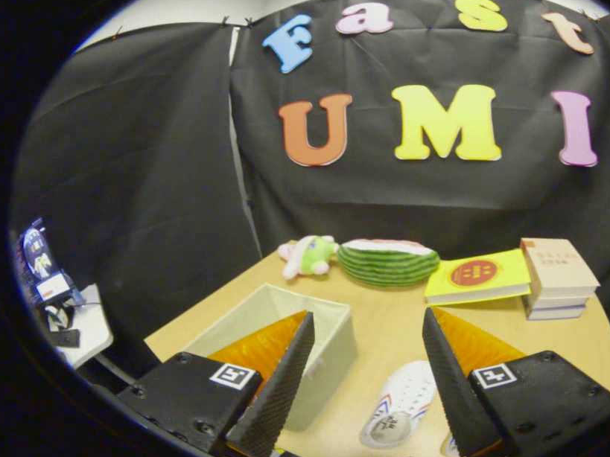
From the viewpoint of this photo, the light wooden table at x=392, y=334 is 47.1 centimetres away.
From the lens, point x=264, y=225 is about 111.5 centimetres away.
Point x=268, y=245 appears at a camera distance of 114.3 centimetres.
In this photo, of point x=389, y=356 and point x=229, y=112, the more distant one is point x=229, y=112.
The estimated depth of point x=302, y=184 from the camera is 93.2 centimetres.
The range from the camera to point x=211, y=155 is 94.6 centimetres.
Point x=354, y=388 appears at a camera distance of 35.4 centimetres.
